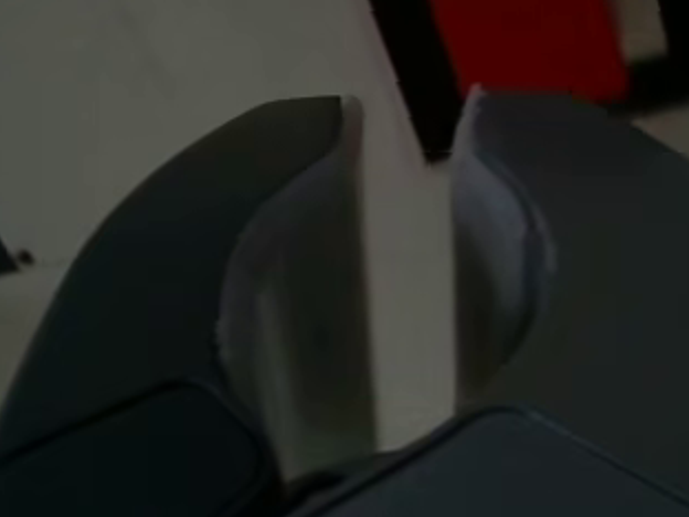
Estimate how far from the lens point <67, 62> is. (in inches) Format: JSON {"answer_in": 11.3}
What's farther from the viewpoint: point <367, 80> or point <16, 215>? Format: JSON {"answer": "point <16, 215>"}
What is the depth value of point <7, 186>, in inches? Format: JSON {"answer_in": 12.6}
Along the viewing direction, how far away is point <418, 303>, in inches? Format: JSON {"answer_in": 12.0}
